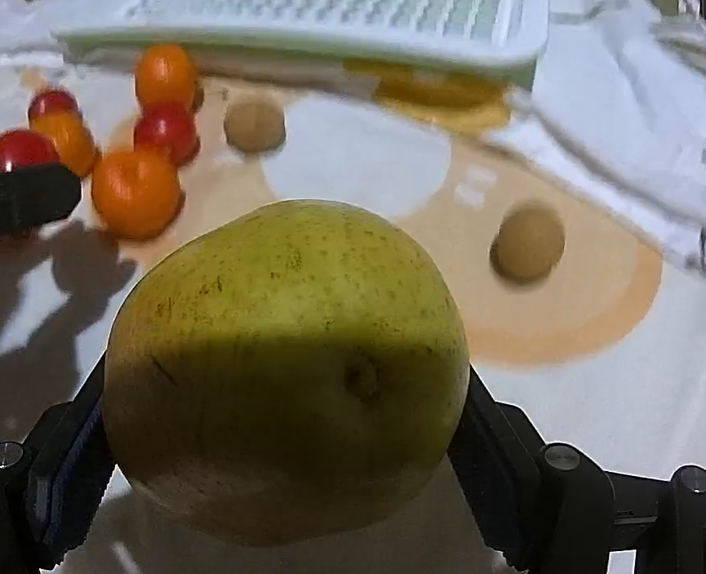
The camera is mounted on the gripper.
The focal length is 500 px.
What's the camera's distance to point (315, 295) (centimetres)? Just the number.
7.8
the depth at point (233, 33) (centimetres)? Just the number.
21.7
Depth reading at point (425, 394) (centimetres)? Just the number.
8.3
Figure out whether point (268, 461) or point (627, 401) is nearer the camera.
point (268, 461)
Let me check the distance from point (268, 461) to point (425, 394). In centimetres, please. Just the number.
2.8
